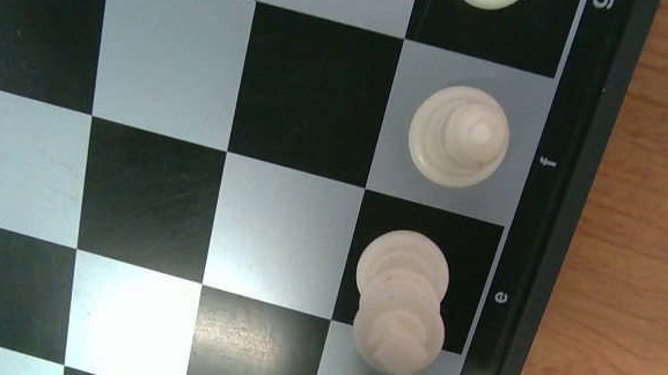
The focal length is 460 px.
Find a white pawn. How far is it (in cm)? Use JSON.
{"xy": [460, 127], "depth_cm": 6.6}
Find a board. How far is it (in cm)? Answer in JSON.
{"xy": [202, 164], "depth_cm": 10.1}
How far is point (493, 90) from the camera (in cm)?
9.4
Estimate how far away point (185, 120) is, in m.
0.099
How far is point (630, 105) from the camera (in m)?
0.108
